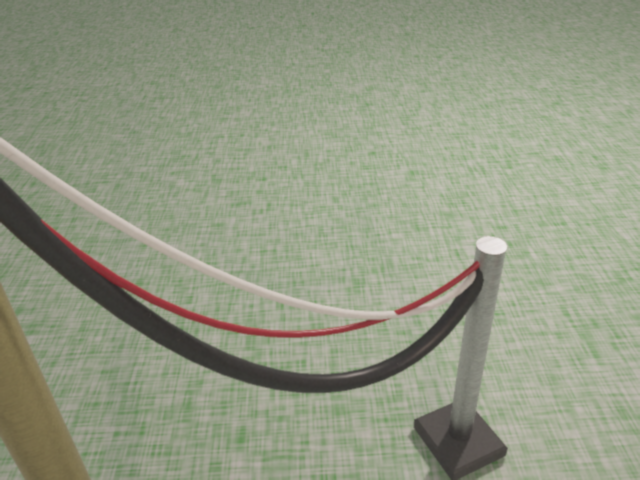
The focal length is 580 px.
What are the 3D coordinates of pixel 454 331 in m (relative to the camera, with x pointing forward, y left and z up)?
(0.609, -0.141, -0.096)

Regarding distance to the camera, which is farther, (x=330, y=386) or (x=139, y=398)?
(x=139, y=398)

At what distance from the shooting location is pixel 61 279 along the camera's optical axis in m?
0.704

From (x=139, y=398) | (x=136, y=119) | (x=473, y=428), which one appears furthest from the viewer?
(x=136, y=119)

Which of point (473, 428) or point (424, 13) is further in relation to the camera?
point (424, 13)

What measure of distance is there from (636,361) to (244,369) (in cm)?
42.5

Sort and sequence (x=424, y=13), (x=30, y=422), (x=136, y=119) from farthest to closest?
(x=424, y=13), (x=136, y=119), (x=30, y=422)

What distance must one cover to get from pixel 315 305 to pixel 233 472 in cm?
22.6

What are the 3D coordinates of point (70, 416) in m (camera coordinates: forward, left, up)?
(0.537, 0.230, -0.163)

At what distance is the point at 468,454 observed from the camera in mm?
473

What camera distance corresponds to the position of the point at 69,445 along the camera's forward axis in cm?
30.5

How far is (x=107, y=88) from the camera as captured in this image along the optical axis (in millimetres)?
1229

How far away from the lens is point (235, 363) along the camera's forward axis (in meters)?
0.329

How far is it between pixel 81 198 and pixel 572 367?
49.2 centimetres

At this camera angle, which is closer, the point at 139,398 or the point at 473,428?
the point at 473,428

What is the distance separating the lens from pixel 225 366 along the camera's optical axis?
32.4 cm

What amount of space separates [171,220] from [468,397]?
0.498 metres

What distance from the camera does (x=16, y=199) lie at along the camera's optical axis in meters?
0.230

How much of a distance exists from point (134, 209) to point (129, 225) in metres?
0.599

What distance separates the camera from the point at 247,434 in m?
0.514

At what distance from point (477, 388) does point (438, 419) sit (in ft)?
0.233

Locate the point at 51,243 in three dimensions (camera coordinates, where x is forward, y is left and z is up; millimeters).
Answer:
(243, 112, -1)

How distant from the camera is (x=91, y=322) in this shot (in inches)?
25.18
